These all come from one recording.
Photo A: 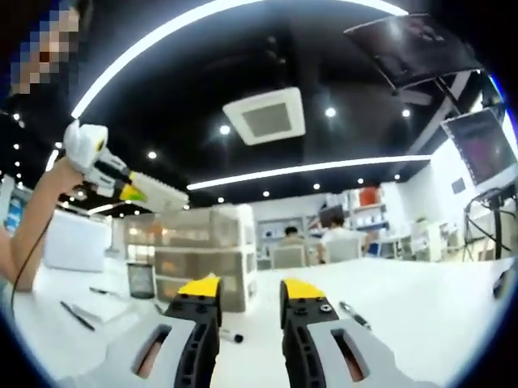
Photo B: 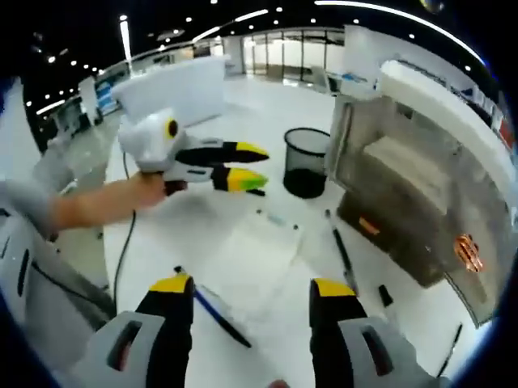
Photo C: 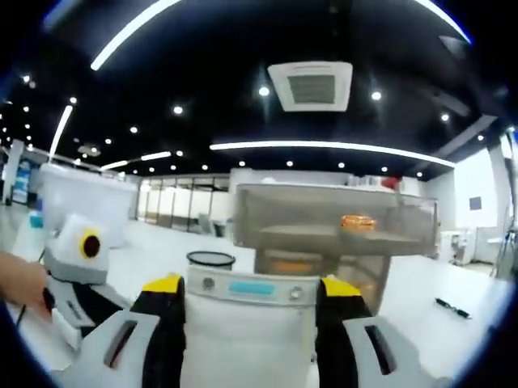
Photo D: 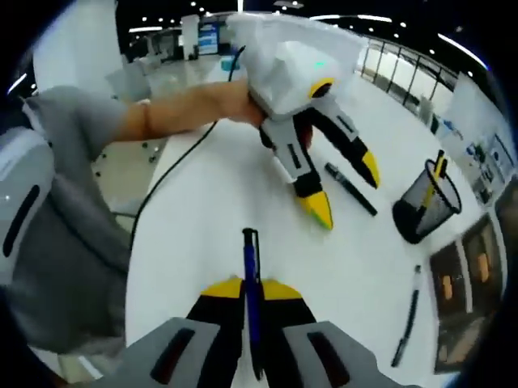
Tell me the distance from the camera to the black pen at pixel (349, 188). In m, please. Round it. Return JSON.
{"result_m": 0.2}
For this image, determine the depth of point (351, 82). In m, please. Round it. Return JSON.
{"result_m": 0.7}
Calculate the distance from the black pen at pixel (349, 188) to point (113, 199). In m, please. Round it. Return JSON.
{"result_m": 1.6}
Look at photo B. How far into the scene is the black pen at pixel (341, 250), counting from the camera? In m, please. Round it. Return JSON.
{"result_m": 0.2}
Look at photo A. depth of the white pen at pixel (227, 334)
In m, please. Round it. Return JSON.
{"result_m": 0.2}
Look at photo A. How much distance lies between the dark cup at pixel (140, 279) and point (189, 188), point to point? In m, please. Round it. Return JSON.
{"result_m": 4.3}
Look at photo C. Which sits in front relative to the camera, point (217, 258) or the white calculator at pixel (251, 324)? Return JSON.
{"result": "white calculator at pixel (251, 324)"}
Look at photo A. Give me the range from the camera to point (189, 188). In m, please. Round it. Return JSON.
{"result_m": 4.4}
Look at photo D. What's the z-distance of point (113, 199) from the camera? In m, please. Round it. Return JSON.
{"result_m": 1.1}
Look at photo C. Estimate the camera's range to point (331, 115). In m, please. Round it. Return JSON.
{"result_m": 2.5}
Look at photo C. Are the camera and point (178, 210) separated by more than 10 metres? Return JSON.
{"result": false}
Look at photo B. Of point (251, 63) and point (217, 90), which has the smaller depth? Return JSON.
{"result": "point (217, 90)"}
